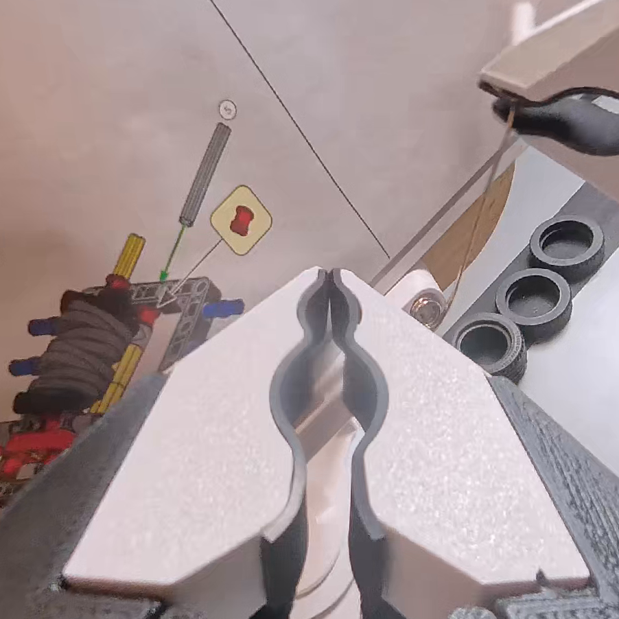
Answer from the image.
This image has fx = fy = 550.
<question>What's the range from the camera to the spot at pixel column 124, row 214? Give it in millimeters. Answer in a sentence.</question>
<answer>The spot at pixel column 124, row 214 has a depth from the camera of 120 millimeters.</answer>
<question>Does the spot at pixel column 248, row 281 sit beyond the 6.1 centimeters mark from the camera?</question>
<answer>Yes.</answer>
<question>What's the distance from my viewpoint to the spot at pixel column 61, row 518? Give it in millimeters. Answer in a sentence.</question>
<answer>The z-distance from the camera to the spot at pixel column 61, row 518 is 72 millimeters.</answer>
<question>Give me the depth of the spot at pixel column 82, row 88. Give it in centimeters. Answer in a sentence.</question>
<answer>In this image, the depth of the spot at pixel column 82, row 88 is roughly 11.3 centimeters.</answer>
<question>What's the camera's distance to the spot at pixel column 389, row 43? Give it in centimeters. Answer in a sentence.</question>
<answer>The distance from the camera to the spot at pixel column 389, row 43 is 14.5 centimeters.</answer>
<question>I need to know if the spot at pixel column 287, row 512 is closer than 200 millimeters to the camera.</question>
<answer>Yes.</answer>
